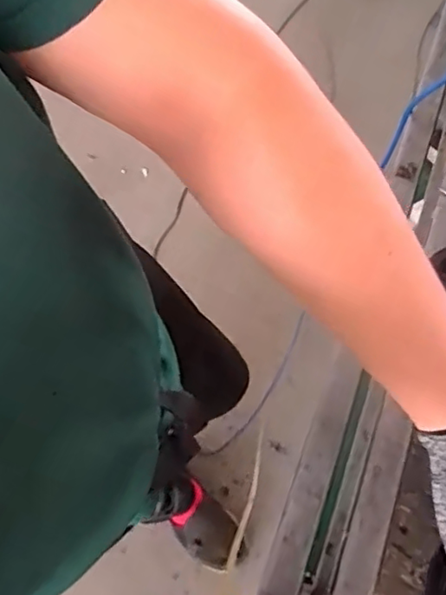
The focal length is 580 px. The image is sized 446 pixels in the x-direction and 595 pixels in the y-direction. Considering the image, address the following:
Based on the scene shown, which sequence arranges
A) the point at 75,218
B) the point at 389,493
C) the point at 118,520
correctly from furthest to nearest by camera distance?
1. the point at 389,493
2. the point at 118,520
3. the point at 75,218

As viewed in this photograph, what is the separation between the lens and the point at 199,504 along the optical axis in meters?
1.31

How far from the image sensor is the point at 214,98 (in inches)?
10.75

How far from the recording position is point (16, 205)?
0.26 meters

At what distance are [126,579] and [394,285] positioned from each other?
1.23m

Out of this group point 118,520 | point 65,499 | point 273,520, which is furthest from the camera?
point 273,520

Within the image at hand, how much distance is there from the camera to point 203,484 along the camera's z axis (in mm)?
1379

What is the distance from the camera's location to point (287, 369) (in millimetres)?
1403

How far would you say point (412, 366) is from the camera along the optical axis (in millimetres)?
324

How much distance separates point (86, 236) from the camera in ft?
1.05

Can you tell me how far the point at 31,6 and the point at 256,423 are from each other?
1.24m

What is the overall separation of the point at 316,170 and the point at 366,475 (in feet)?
1.28

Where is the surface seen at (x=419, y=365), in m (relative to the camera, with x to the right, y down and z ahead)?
(0.114, 0.038, 0.322)

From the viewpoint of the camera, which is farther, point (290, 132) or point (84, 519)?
point (84, 519)

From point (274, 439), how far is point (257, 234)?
113.0 cm

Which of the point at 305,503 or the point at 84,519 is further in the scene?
the point at 305,503

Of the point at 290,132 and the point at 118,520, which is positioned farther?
the point at 118,520

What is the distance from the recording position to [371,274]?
31.6cm

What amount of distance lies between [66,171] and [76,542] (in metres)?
0.22

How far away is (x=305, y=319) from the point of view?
1.38 metres

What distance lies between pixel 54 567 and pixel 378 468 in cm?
32.6

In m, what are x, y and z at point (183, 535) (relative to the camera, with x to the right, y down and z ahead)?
(-0.071, 0.502, 1.337)

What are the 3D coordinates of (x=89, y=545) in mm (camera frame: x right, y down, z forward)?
(-77, 149, 392)
